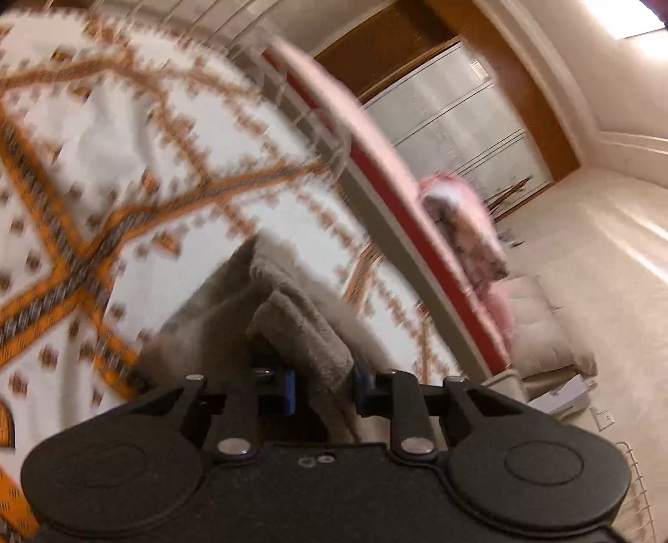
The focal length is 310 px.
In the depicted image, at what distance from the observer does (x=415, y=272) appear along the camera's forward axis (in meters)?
1.17

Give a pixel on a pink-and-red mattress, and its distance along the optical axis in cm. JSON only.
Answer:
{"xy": [376, 167], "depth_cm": 109.4}

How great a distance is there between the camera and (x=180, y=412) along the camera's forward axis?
2.79 inches

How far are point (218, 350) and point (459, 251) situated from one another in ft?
4.50

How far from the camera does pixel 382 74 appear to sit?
3274 millimetres

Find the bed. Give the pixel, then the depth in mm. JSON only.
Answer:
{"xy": [125, 138], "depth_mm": 199}

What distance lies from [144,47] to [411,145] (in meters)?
3.66

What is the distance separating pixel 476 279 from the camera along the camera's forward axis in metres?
1.35

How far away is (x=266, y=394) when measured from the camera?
9.3 cm

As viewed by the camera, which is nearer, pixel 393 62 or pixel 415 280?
pixel 415 280

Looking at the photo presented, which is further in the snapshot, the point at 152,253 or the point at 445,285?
the point at 445,285

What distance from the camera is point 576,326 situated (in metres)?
1.39

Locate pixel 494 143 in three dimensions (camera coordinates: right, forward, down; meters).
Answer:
(2.069, 3.150, -1.738)

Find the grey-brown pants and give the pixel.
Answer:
[301,330]

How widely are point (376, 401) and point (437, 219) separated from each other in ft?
4.36

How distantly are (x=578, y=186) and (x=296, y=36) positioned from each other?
3.79 meters

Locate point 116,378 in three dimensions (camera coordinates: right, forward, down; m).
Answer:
(-0.109, 0.129, 0.049)

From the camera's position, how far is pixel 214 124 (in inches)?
13.32

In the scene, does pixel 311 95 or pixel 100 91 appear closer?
pixel 100 91

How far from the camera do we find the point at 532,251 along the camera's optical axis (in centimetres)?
255.2
